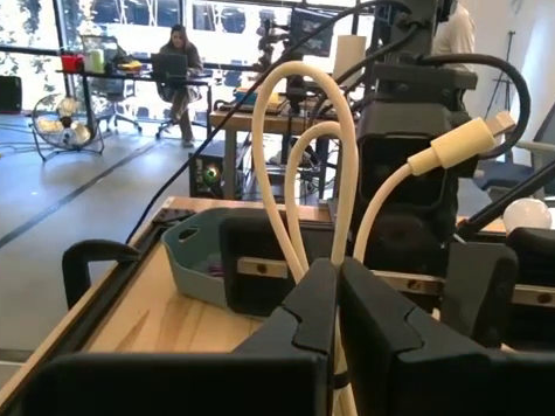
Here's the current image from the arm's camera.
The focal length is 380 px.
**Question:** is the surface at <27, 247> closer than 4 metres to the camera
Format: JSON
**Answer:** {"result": true}

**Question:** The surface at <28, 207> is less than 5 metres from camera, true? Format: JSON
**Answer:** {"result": true}

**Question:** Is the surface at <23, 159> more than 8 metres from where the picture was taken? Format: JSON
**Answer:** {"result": false}

